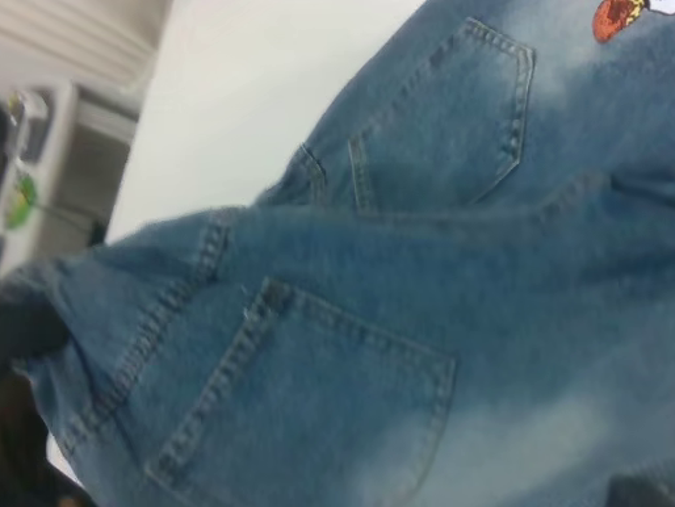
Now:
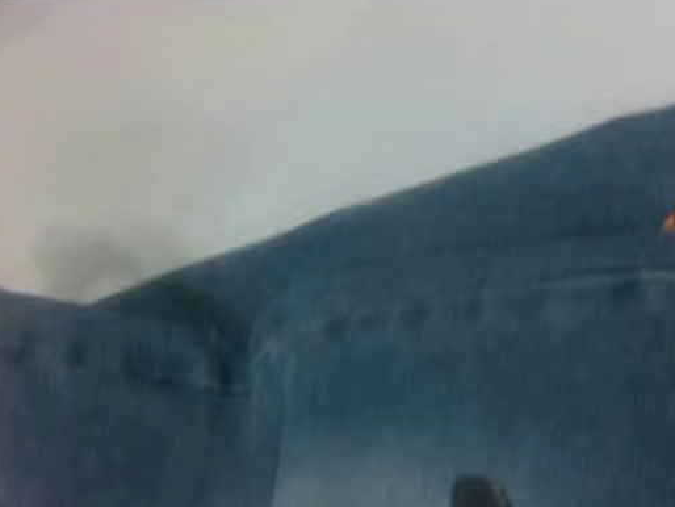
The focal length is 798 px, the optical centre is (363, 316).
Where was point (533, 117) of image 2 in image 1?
out of view
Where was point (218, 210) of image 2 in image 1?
out of view
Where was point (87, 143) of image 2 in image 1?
out of view
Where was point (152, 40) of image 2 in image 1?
out of view
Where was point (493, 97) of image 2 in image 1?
out of view
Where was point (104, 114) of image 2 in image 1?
out of view
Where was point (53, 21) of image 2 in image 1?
out of view
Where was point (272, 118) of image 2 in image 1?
out of view
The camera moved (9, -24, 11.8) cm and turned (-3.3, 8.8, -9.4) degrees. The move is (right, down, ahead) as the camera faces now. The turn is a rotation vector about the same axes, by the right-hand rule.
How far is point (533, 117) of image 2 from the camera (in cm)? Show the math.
Same point in image 1: out of view, so can't triangulate
Depth ~ 31.9 cm
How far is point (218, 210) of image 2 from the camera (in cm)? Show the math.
Same point in image 1: out of view, so can't triangulate
Depth ~ 42.0 cm
